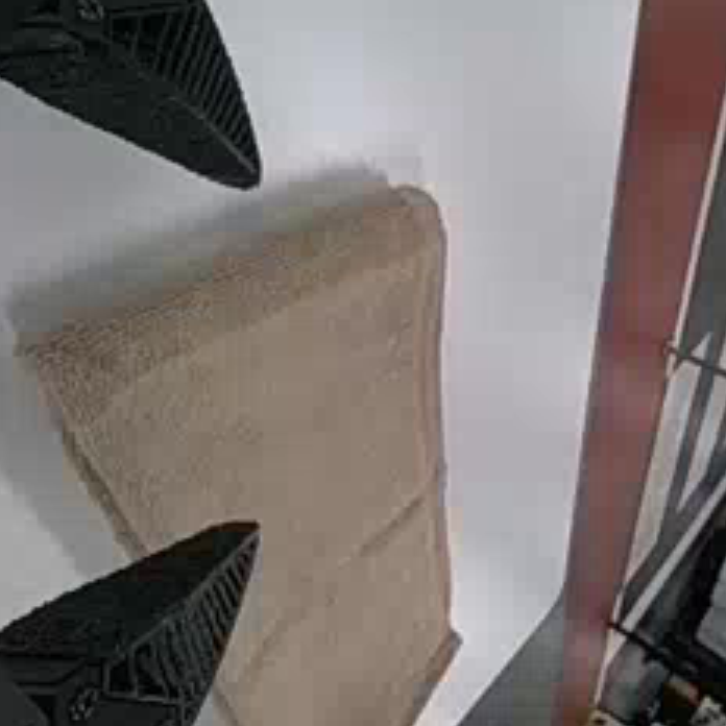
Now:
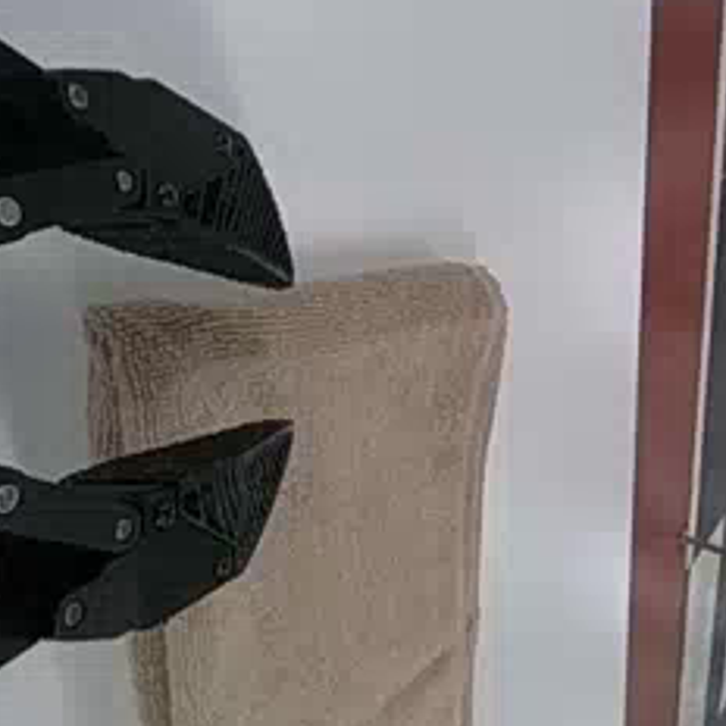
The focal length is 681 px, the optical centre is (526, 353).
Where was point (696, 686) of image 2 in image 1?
[660, 484]
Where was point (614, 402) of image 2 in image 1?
[596, 117]
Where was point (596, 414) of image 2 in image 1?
[572, 125]
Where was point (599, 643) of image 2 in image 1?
[556, 387]
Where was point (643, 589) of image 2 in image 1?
[620, 392]
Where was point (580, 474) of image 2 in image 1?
[548, 192]
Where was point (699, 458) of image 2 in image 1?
[693, 272]
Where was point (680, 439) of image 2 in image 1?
[676, 250]
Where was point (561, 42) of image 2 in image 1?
out of view
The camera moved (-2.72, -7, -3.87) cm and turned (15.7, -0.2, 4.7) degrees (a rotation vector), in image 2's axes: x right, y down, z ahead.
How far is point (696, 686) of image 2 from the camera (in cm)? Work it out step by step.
Same point in image 1: (660, 484)
Lens distortion: small
With the camera's turn undone = (660, 484) rotated by (-15.7, 0.2, -4.7) degrees = (695, 680)
Parallax in y = 680 - 686 = -6 px, too small to triangulate
Estimated depth ≈ 436.7 cm
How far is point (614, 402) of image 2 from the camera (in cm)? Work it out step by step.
Same point in image 1: (596, 117)
Lens distortion: small
With the camera's turn undone = (596, 117) rotated by (-15.7, 0.2, -4.7) degrees = (583, 307)
Parallax in y = 307 - 402 = -95 px
Pixels from centre = 307 - 353 = -46 px
Depth = (focal length * move down - pixels from centre * move ahead) / parallax = (681 * (-7) - (-46) * (-3.87)) / (-95) = (-4767 - 178.02) / (-95) = -4945.02 / (-95) = 52.1 cm
